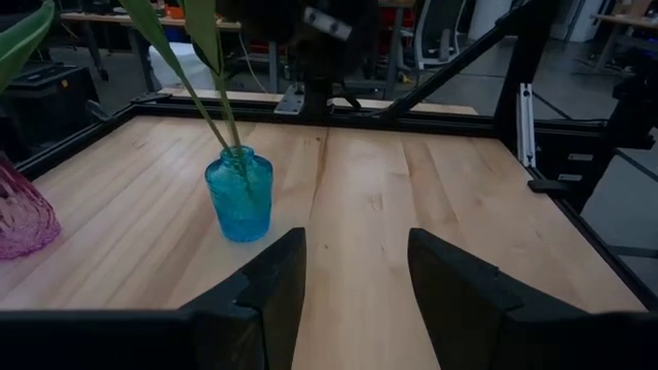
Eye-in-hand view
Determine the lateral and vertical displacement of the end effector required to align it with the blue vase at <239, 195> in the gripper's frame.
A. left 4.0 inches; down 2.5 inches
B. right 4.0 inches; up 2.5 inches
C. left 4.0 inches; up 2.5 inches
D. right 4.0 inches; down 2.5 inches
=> A. left 4.0 inches; down 2.5 inches
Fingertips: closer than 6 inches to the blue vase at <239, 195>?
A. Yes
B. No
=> B. No
